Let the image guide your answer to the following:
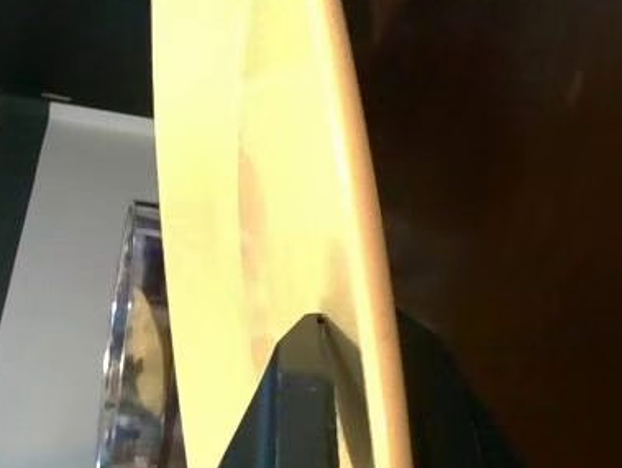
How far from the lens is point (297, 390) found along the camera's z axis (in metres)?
0.081

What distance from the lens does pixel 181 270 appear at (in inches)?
9.09

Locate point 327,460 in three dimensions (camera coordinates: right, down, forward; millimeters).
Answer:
(2, 25, 72)

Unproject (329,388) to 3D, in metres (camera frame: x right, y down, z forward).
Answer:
(0.002, 0.019, 0.082)

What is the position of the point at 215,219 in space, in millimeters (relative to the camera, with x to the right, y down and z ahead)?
(-30, -5, 209)

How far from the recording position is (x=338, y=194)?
0.231 feet

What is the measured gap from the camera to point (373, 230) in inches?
2.71

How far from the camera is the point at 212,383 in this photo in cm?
21.4

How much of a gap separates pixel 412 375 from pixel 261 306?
0.315ft

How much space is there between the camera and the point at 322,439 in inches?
2.93

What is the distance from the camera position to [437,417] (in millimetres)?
78

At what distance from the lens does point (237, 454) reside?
0.077 metres

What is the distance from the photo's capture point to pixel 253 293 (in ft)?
0.597
